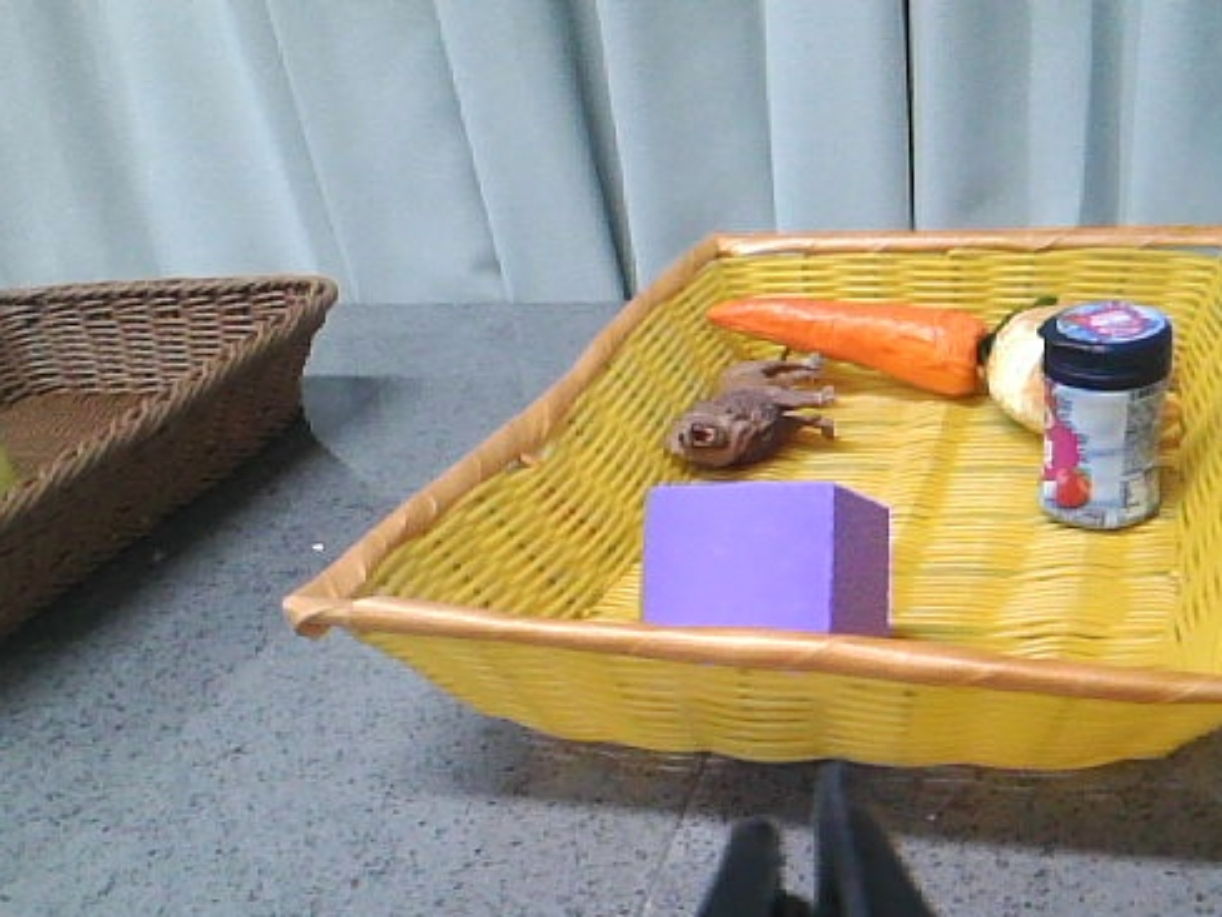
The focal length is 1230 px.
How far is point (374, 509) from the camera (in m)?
0.58
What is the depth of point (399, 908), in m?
0.35
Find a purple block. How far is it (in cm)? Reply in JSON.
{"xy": [762, 557], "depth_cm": 34.7}
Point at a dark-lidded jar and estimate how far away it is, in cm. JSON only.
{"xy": [1100, 414], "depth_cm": 46.1}
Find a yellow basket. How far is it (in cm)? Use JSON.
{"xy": [845, 667], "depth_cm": 31.7}
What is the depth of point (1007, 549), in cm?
48.6
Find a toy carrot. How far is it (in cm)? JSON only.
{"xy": [850, 341], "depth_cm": 60.3}
